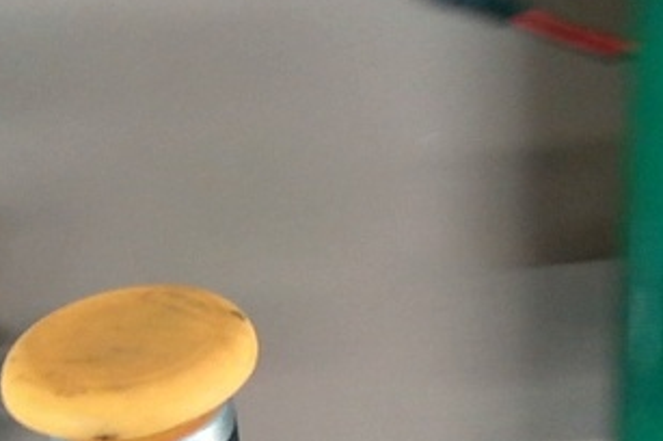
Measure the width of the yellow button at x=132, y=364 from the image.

41 mm

